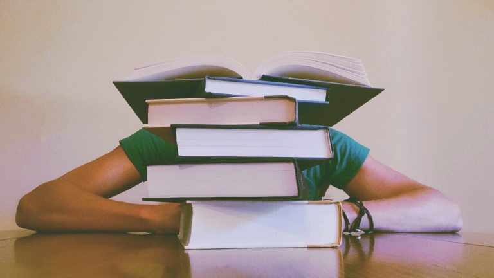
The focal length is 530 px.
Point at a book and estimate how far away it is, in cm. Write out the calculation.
Position in the image: (204, 67)
Endpoints: (113, 82), (381, 90)
Size in pixels = √((381 − 113)² + (90 − 82)²) = 268 px
True size ≈ 30.1 cm
Distance from the camera = focal length × true size / size in pixels = 530 × 30.1 / 268 = 59.5 cm
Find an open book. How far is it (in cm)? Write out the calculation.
Position in the image: (267, 67)
Endpoints: (132, 71), (364, 69)
Size in pixels = √((364 − 132)² + (71 − 69)²) = 232 px
True size ≈ 25.3 cm
Distance from the camera = focal length × true size / size in pixels = 530 × 25.3 / 232 = 57.8 cm
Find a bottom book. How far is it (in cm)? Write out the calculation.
Position in the image: (259, 224)
Endpoints: (181, 225), (340, 222)
Size in pixels = √((340 − 181)² + (225 − 222)²) = 159 px
True size ≈ 16.7 cm
Distance from the camera = focal length × true size / size in pixels = 530 × 16.7 / 159 = 55.7 cm
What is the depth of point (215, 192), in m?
0.551
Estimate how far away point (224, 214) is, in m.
0.551
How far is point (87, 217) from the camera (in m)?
0.781
